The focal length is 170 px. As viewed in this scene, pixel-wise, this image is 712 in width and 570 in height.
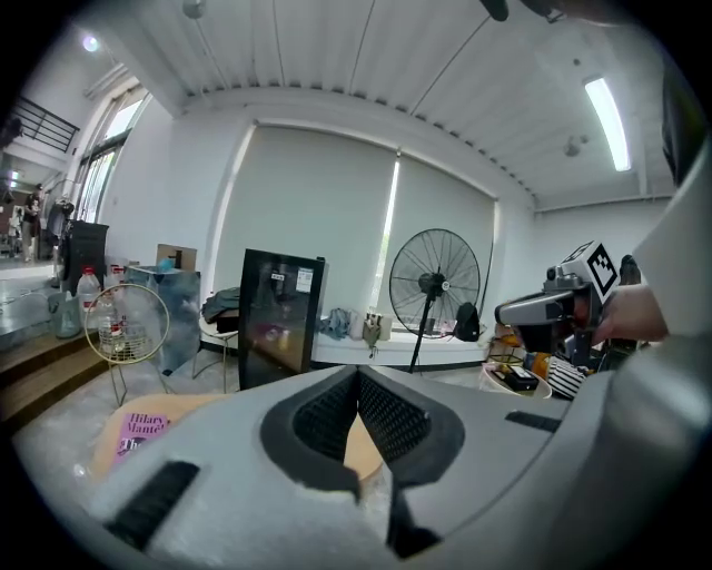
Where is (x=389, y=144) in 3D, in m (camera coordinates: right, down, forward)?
(0.394, -1.641, 1.633)

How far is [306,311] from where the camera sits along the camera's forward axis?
2.465 feet

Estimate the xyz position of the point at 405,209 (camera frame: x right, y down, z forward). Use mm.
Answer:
(574, -858, 1838)

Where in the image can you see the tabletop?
(358, 446)

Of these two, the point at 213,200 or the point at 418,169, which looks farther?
the point at 418,169

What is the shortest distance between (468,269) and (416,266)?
0.398 meters

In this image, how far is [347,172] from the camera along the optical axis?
1.665 meters

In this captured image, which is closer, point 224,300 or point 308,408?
point 308,408

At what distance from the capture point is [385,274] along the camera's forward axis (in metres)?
1.872

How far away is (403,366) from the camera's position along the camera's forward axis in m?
1.754

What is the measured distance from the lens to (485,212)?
207.7cm

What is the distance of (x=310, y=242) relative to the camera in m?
1.673

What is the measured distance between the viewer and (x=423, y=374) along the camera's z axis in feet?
5.773

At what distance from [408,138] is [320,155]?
104.1 centimetres

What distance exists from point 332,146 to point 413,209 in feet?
3.947

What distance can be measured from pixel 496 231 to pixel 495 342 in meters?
1.681

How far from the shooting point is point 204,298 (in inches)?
52.09

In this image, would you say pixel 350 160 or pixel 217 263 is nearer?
pixel 217 263
